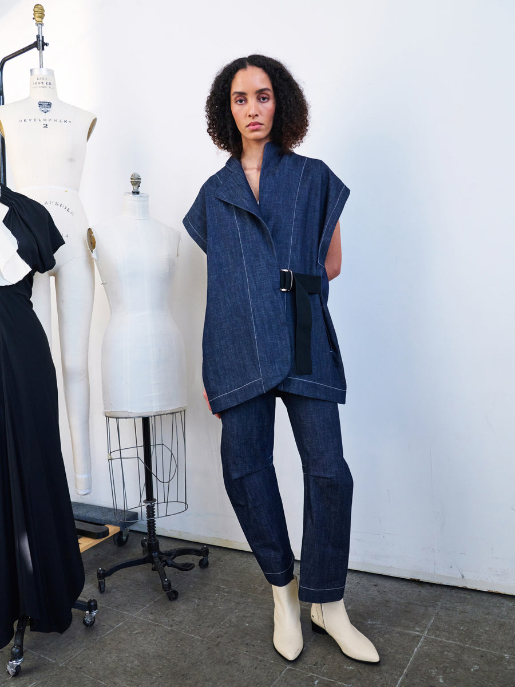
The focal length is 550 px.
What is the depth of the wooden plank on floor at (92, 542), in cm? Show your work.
Edge pixels: (79, 549), (119, 527)
Real size ≈ 19.0 cm
Apparent size = √((119 - 79)² + (549 - 527)²) = 46 px
Depth = focal length · real size / apparent size = 550 · 19.0 / 46 = 227.2 cm
